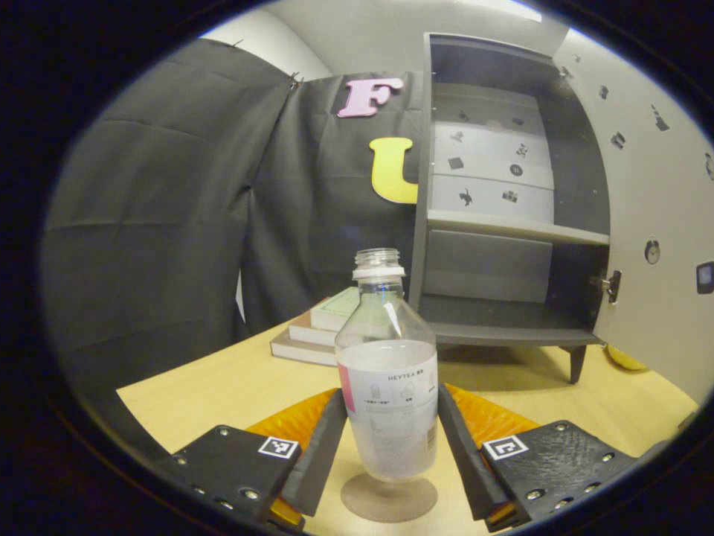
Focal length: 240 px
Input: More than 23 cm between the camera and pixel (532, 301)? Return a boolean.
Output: true
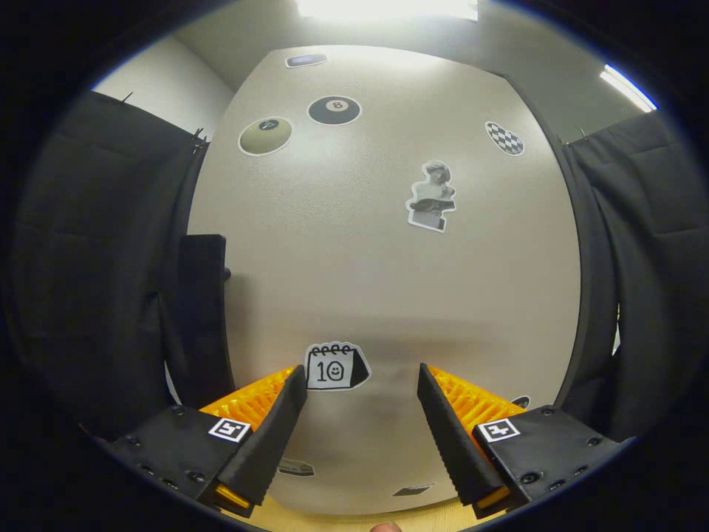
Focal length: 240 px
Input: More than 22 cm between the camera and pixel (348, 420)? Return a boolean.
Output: false
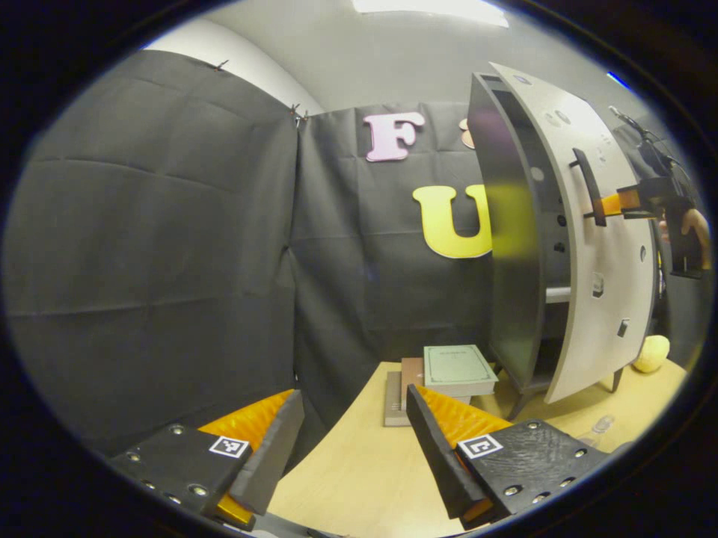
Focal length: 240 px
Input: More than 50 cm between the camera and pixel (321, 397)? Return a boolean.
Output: true
